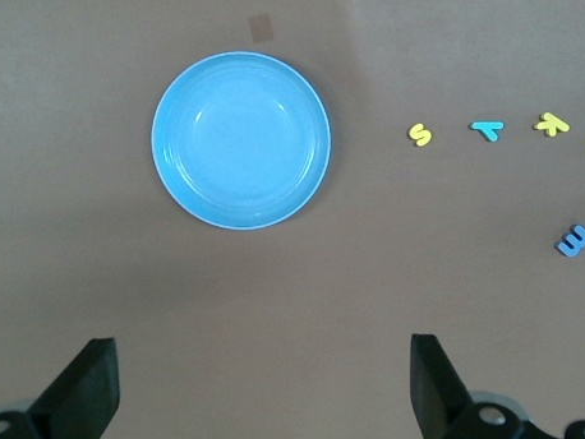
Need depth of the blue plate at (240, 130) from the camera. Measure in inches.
22.4 in
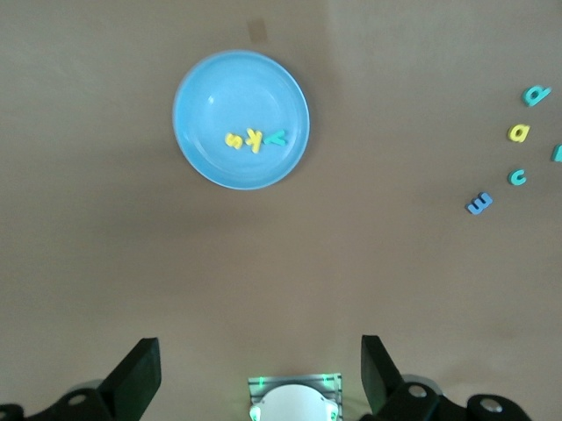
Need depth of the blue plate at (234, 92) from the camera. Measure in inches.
19.8 in
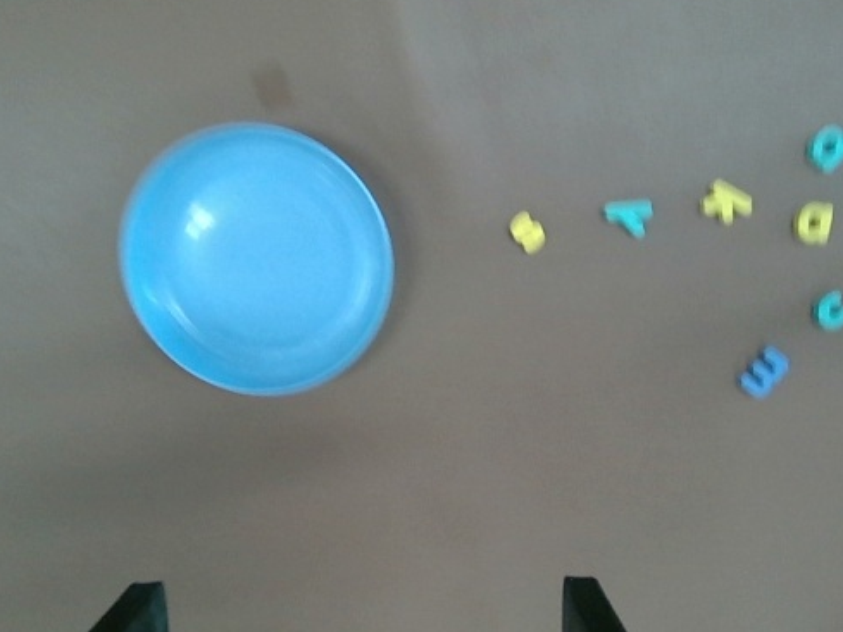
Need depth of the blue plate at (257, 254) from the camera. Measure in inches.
20.1 in
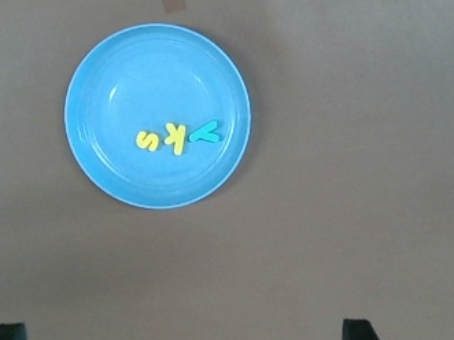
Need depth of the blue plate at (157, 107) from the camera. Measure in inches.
23.1 in
